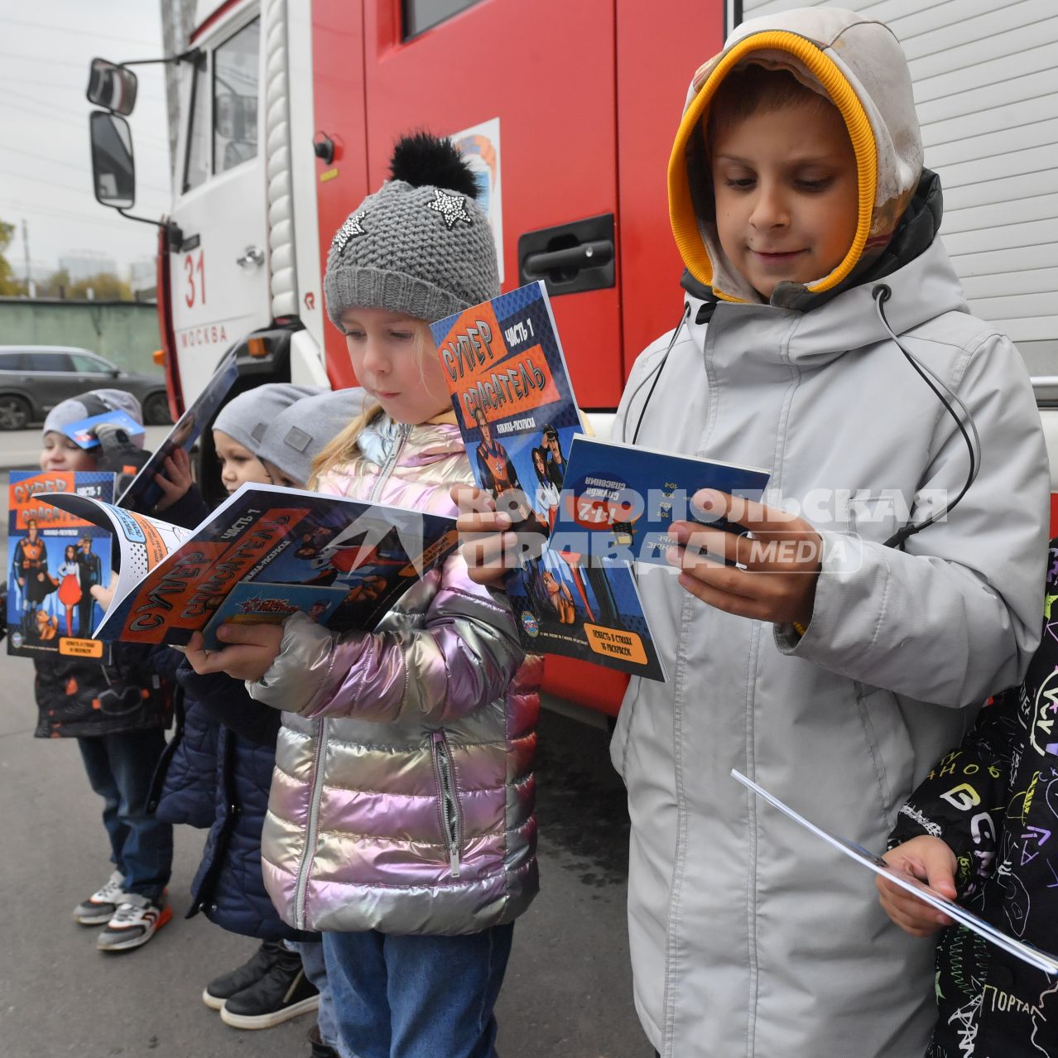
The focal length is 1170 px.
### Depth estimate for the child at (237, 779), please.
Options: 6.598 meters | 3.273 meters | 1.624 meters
1.624 meters

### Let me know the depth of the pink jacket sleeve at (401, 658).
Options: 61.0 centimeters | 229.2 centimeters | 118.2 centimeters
118.2 centimeters

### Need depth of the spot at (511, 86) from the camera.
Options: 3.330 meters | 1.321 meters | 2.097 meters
2.097 meters

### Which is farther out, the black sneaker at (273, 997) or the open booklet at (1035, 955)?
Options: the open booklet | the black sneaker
the black sneaker

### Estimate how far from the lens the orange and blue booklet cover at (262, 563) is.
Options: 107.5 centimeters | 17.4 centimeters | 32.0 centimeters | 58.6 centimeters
107.5 centimeters

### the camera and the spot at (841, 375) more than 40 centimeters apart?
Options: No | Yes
Yes

